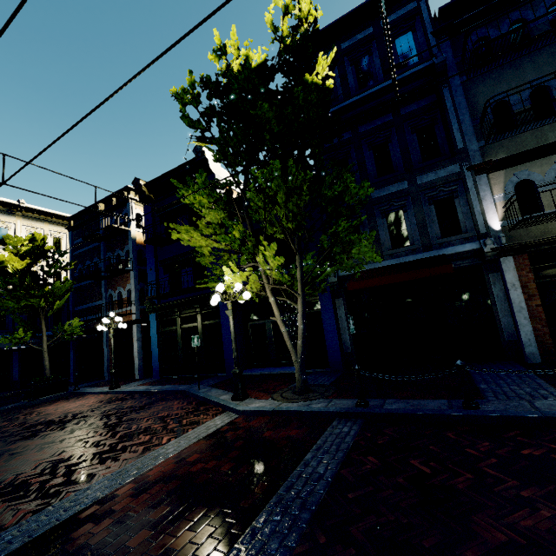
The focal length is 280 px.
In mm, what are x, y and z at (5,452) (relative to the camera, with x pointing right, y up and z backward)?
(-6578, -4207, -6715)

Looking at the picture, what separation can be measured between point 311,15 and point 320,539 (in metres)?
11.4

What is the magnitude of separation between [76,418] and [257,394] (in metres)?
6.12

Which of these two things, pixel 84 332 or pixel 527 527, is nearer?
pixel 527 527

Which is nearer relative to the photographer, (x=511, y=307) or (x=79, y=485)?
(x=79, y=485)

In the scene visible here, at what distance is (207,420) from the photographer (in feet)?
23.2

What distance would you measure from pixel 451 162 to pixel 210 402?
11.2 metres

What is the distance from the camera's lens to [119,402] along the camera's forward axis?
1070 cm

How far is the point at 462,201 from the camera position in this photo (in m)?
9.38

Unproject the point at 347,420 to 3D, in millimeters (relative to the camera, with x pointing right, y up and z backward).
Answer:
(1439, -2940, -5719)

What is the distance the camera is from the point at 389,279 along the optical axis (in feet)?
27.9

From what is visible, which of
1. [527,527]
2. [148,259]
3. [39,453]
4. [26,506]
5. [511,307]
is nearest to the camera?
[527,527]

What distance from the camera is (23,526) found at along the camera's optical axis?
362cm

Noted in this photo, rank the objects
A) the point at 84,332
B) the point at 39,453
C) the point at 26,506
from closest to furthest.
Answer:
the point at 26,506 → the point at 39,453 → the point at 84,332

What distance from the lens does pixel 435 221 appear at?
9.69m

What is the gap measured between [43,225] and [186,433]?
24.5 metres

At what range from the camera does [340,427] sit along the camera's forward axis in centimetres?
542

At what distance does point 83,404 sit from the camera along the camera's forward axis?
11328 mm

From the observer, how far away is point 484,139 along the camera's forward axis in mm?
9156

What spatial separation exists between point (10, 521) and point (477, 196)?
42.2 feet

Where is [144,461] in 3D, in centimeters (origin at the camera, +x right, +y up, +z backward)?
(-244, -336, -509)

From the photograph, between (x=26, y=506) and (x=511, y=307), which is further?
(x=511, y=307)

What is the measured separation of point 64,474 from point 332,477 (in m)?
4.84
